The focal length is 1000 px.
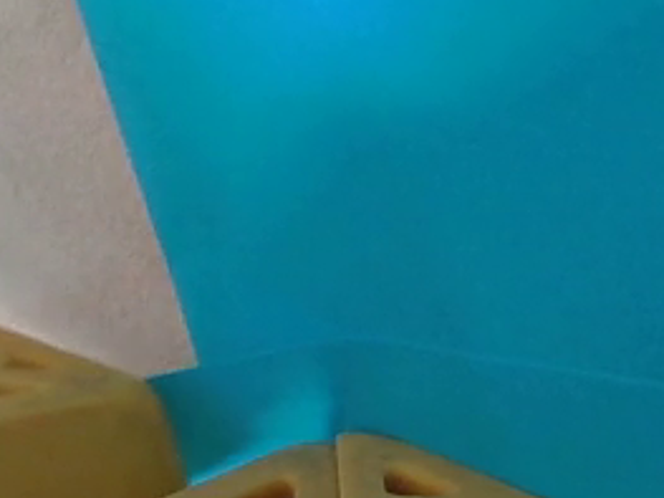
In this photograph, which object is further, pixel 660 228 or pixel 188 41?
pixel 188 41

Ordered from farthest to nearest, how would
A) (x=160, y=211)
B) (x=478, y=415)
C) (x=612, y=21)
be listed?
(x=160, y=211) > (x=478, y=415) > (x=612, y=21)

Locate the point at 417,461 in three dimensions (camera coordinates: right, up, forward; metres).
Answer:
(0.007, -0.018, 0.087)

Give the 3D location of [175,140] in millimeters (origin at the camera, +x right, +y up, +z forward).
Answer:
(-15, 10, 95)

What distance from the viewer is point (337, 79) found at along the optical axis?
0.245ft

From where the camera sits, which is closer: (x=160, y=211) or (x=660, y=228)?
(x=660, y=228)

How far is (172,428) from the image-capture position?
0.095m

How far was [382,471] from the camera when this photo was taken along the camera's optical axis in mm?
85

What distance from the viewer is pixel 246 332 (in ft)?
0.327

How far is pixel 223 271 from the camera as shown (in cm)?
9.9

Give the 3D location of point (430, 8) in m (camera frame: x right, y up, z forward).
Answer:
(0.007, 0.016, 0.065)

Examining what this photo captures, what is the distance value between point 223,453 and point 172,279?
0.021 metres

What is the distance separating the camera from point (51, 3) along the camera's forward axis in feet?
0.342

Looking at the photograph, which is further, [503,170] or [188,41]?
[188,41]

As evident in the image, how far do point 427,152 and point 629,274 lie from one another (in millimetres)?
17

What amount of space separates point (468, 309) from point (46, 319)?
83 millimetres

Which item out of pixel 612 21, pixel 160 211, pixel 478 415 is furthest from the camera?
pixel 160 211

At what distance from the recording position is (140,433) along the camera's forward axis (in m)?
0.087

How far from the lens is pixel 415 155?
7.2 cm

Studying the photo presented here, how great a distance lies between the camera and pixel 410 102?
0.070 meters

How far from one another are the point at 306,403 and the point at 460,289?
24 millimetres

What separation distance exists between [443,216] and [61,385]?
3.7cm
